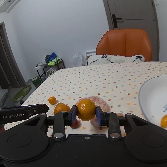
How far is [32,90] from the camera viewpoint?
2118 millimetres

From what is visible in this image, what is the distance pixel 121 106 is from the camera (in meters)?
0.224

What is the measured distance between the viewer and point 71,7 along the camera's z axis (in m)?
1.300

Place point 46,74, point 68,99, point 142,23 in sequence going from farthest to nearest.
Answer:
1. point 46,74
2. point 142,23
3. point 68,99

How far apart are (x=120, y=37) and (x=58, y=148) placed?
843mm

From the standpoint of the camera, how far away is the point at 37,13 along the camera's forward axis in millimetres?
1458

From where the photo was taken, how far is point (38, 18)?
4.988 ft

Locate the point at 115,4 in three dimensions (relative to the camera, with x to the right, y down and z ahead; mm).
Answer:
(491, -1276, 1100)

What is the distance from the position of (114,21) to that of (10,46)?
8.805ft

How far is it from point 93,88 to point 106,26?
1.479 m

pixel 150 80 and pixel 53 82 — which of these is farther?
pixel 53 82

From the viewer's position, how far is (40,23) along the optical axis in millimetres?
1590

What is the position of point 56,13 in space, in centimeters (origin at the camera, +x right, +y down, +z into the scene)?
(-53.4, -133.7, 141.4)

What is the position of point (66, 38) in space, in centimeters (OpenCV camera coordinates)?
(-32.8, -85.8, 167.2)

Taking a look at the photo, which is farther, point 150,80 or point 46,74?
point 46,74

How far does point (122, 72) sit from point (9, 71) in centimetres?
309.8

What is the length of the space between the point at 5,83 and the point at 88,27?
334.0cm

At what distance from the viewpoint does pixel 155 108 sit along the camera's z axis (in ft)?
0.575

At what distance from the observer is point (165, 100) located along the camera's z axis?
180 millimetres

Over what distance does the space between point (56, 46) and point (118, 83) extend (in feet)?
5.953

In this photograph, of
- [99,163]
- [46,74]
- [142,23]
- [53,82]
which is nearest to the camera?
[99,163]

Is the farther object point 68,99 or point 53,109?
point 68,99

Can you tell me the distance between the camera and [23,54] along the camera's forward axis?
2157 millimetres
